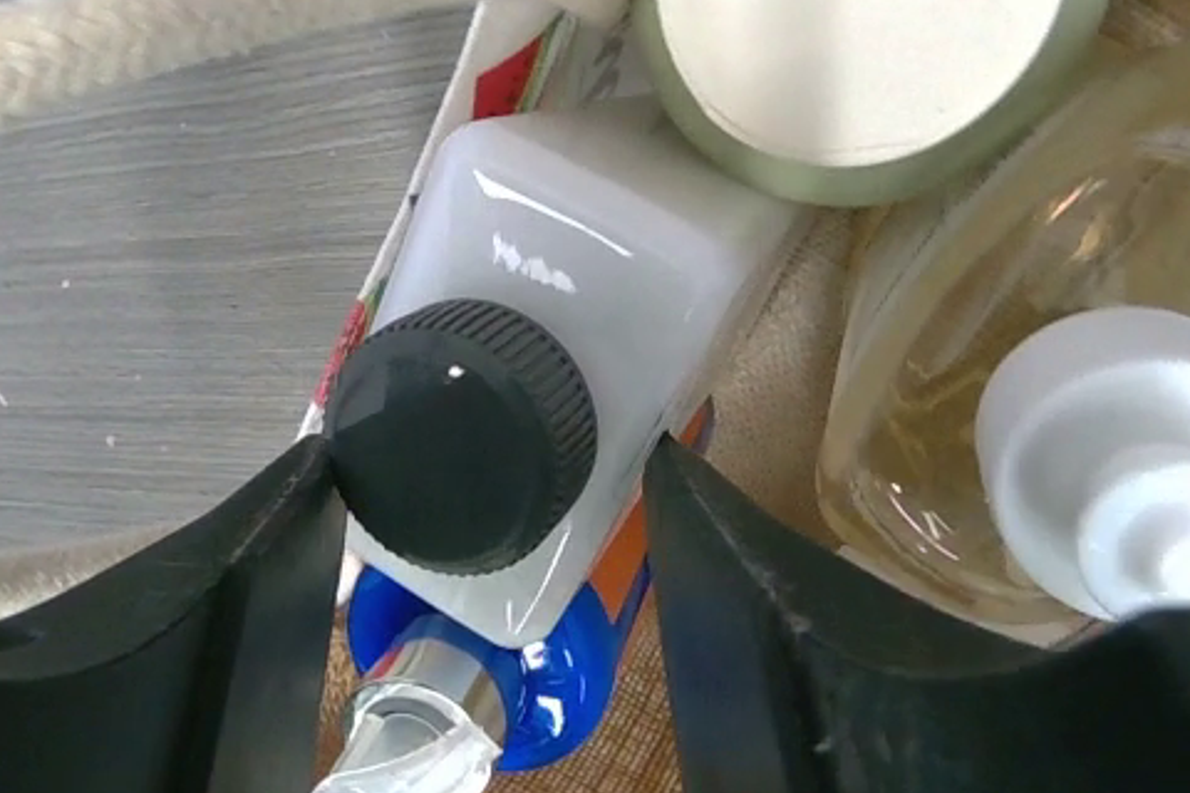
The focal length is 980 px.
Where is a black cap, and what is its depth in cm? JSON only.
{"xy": [459, 420], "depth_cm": 12.2}
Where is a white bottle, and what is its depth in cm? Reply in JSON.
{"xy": [608, 261], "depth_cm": 12.7}
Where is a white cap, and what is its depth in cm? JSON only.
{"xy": [1149, 464], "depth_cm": 8.9}
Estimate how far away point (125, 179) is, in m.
0.351
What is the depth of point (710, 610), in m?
0.083
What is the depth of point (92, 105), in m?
0.346
